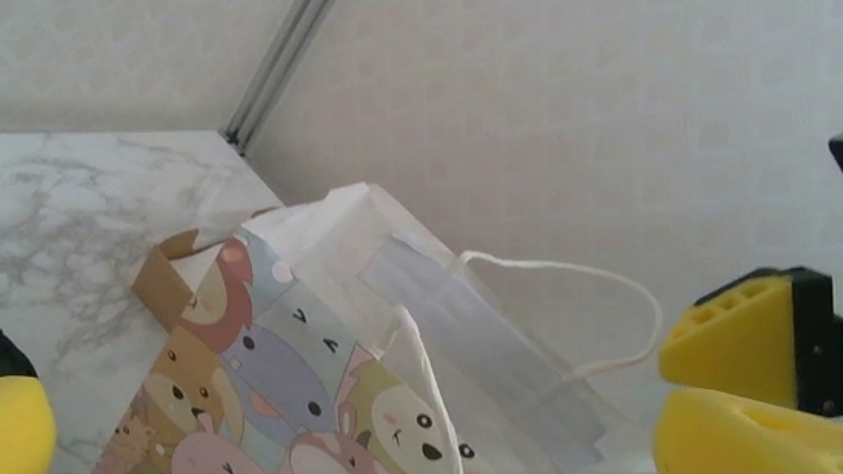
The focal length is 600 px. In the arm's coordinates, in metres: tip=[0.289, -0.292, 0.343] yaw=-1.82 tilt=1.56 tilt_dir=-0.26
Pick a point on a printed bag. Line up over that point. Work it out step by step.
Printed bag: at (269, 467)
Going straight down, the gripper lands: below the picture
Offset right in the picture ~ 0.039 m
Offset up in the picture ~ 0.095 m
Picture right, in the arm's axes = (cos(yaw), sin(yaw)) = (cos(-1.82), sin(-1.82)) = (-0.247, -0.969)
Picture up, in the arm's axes = (-sin(yaw), cos(yaw)) = (0.969, -0.247)
Move = offset right * picture right + offset up * picture up = 0.039 * (-0.247, -0.969) + 0.095 * (0.969, -0.247) = (0.082, -0.061) m
Goal = tip + move = (0.289, -0.292) + (0.082, -0.061) = (0.371, -0.353) m
Length of the move = sqrt(0.082**2 + (-0.061)**2) = 0.102 m
Lined up to begin with (within 0.02 m)? 0.102 >= 0.02, so no
